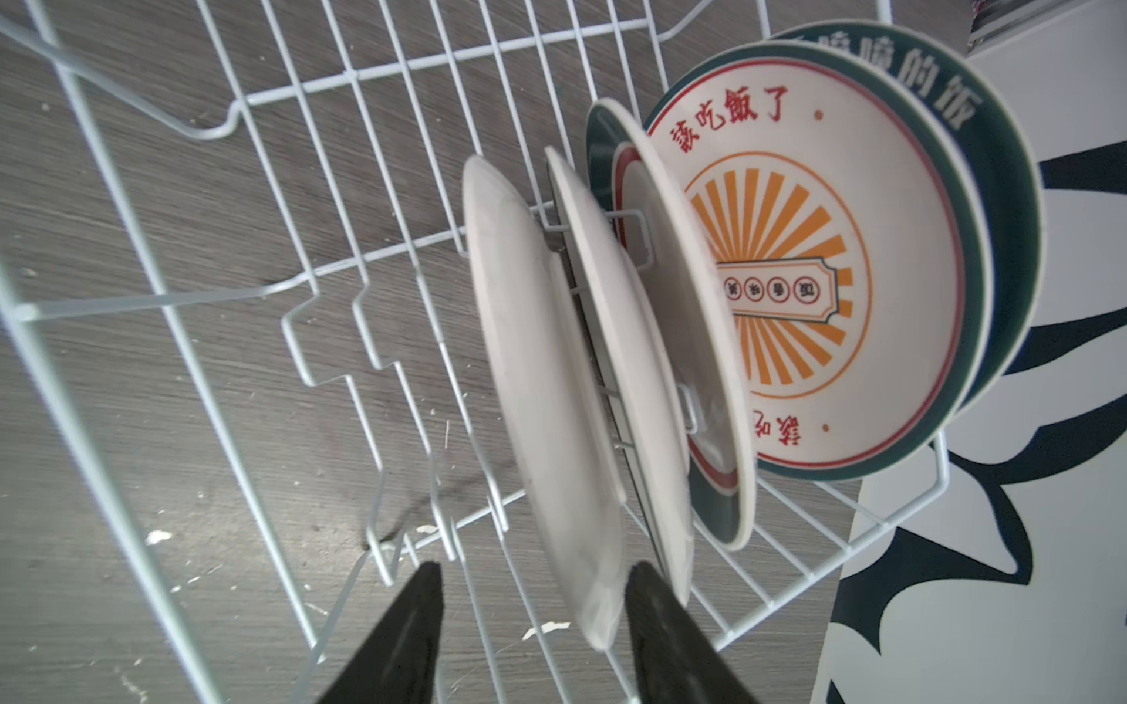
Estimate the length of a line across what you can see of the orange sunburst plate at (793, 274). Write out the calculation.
Physical size ≈ 14.3 cm
Edge pixels: (771, 42), (911, 451)
Size in pixels = √((911 − 771)² + (451 − 42)²) = 432 px
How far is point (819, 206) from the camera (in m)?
0.147
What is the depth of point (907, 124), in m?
0.118
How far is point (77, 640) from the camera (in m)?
0.203
